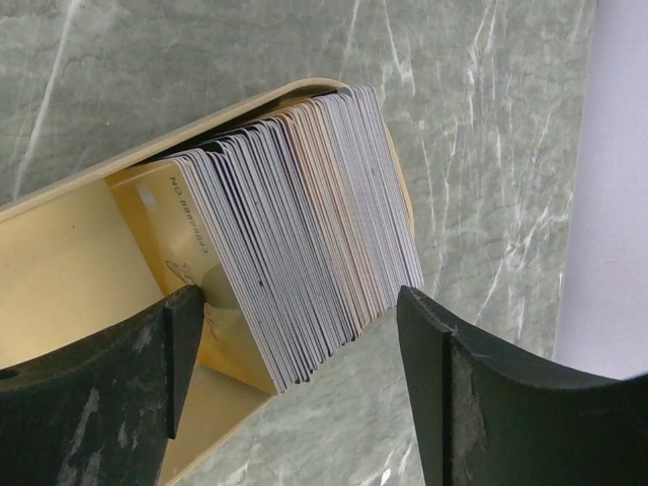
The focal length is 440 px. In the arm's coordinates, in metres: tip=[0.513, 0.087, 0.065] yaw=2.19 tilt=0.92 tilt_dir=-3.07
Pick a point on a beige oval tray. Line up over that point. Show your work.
Beige oval tray: at (10, 294)
Spot straight below the gripper: (298, 295)
Error right in the picture ~ -0.082 m
Error up in the picture ~ 0.001 m
Picture right, in the arm's axes = (cos(yaw), sin(yaw)) = (cos(2.19), sin(2.19)) = (-0.580, 0.814)
Picture up, in the arm's axes = (-sin(yaw), cos(yaw)) = (-0.814, -0.580)
Move = error right * picture right + error up * picture up = -0.082 * (-0.580, 0.814) + 0.001 * (-0.814, -0.580) = (0.047, -0.067) m
Target = tip + move = (0.513, 0.087) + (0.047, -0.067) = (0.560, 0.020) m
Length of the move = sqrt(0.047**2 + (-0.067)**2) = 0.082 m
Lined up before moving (within 0.02 m)? 0.082 >= 0.02, so no
